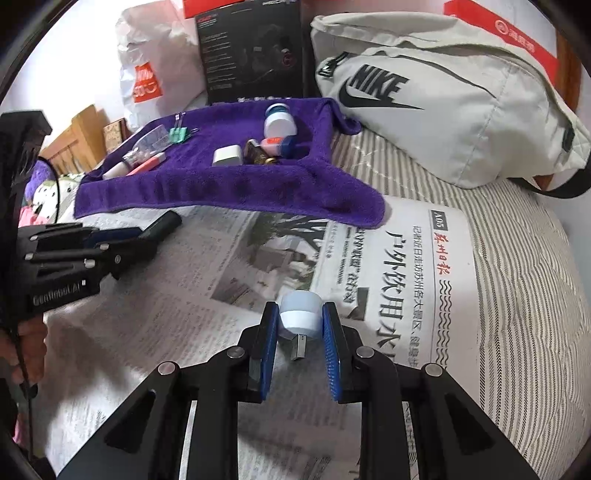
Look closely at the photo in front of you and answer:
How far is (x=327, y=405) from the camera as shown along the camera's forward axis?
9.2 cm

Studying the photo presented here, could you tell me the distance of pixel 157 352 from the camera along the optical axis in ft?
0.36

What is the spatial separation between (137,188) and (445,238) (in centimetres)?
28.3

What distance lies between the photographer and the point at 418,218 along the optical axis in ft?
0.52

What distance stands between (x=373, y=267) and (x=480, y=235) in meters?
0.12

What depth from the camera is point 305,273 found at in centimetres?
14.6

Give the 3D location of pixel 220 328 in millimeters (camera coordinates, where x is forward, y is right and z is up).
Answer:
(124, -47, -46)

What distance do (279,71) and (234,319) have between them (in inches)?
15.70

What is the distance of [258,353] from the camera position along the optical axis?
0.08m

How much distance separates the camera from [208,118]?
0.31 m

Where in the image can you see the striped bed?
(517, 277)

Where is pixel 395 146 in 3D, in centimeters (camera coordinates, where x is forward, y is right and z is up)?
(25.5, 12.3, 13.7)

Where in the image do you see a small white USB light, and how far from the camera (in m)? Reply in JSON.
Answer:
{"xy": [299, 312], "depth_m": 0.108}

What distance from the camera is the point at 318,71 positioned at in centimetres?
28.6

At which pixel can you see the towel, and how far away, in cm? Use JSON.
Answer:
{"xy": [236, 188], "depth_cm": 16.9}

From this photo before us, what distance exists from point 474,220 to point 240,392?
0.753 ft

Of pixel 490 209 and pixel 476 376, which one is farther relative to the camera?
pixel 490 209

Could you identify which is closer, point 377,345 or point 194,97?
point 377,345

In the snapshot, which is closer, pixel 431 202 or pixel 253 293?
pixel 253 293

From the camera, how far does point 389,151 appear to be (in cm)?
24.6
